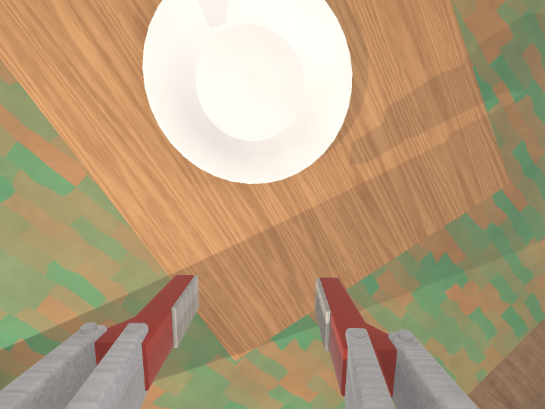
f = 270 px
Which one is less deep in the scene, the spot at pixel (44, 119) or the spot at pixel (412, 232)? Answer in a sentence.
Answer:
The spot at pixel (44, 119) is in front.
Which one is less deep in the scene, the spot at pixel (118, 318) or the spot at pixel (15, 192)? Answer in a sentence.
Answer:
The spot at pixel (15, 192) is in front.
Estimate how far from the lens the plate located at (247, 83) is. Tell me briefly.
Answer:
Around 9.6 inches.
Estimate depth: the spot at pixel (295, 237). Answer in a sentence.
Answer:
The camera is 11.2 inches from the spot at pixel (295, 237).
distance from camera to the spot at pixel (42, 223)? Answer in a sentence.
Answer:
It's roughly 9.5 inches from the lens.
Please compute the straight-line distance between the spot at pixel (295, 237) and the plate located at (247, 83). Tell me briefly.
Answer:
Looks like 6.1 inches.
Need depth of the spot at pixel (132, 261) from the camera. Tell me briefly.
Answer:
About 10.2 inches from the camera.
